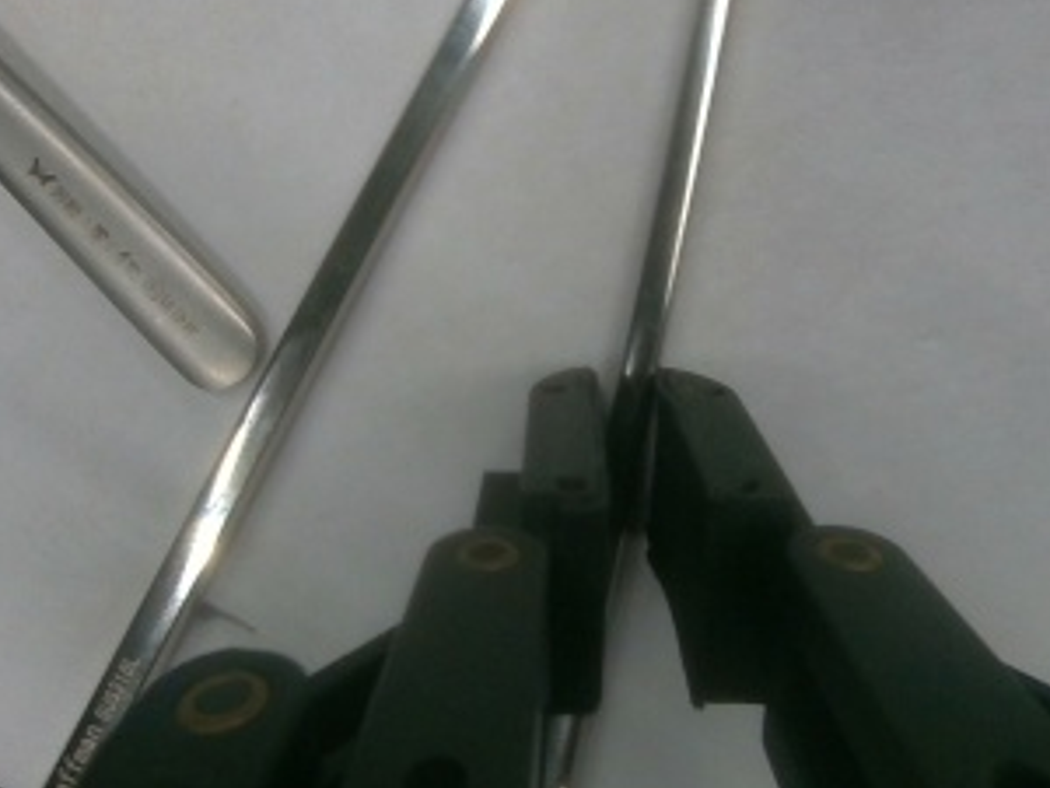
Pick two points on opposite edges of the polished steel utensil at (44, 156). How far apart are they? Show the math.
Physical span ≈ 1.1 cm
Opposite edges: (12, 187), (73, 129)
Span in pixels = √((73 - 12)² + (187 - 129)²) = 84 px
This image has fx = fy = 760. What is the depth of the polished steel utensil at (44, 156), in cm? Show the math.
Distance from the camera = focal length × physical span / span in pixels = 760 × 1.1 / 84 = 10.0 cm
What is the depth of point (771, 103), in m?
0.102
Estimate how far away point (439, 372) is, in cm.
10.8
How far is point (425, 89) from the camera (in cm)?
10.2
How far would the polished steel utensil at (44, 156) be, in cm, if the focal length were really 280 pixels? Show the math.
Distance from the camera = focal length × physical span / span in pixels = 280 × 1.1 / 84 = 3.7 cm
